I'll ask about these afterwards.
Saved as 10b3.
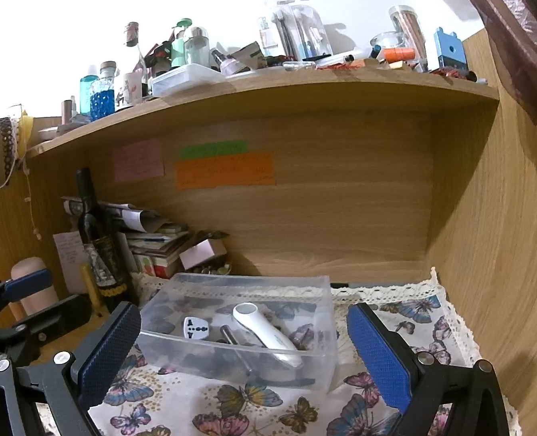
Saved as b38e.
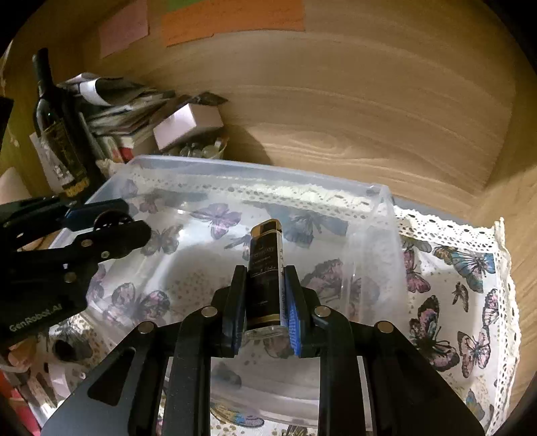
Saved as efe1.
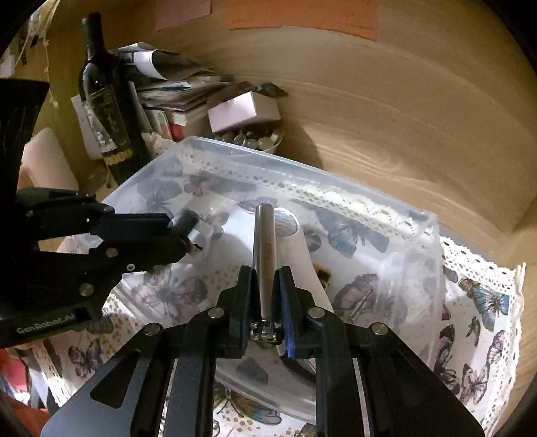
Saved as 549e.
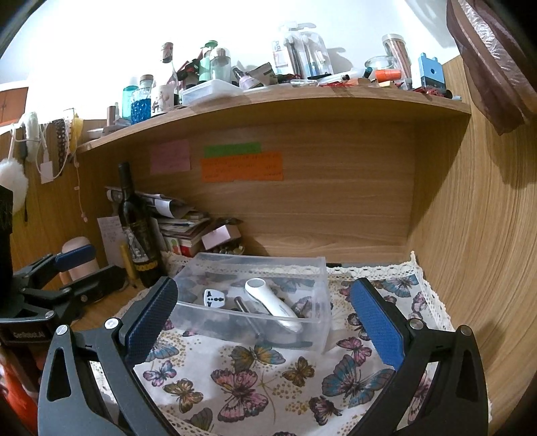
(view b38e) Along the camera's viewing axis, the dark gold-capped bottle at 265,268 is 4.5in out.
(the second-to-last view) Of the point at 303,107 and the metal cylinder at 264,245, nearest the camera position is the metal cylinder at 264,245.
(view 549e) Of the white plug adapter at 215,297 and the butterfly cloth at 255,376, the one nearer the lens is the butterfly cloth.
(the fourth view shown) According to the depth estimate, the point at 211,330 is 11.0in from the camera.
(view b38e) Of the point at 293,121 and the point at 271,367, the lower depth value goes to the point at 271,367.
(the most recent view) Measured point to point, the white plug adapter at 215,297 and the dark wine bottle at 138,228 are 8.7in apart.
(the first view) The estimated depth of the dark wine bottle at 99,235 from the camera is 14.0in.
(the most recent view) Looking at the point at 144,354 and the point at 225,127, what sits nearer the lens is the point at 144,354.
